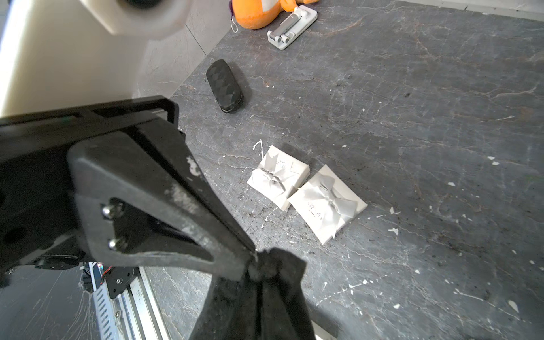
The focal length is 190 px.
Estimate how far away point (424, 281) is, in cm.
22.0
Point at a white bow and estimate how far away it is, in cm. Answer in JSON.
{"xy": [340, 207], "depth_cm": 24.2}
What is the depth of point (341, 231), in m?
0.269
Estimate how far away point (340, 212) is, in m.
0.239
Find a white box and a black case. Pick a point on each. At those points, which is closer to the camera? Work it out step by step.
White box: pixel (314, 203), depth ~ 25.7 cm
Black case: pixel (223, 84), depth ~ 42.0 cm
Compare the depths: 25.7 < 42.0
Closer: white box
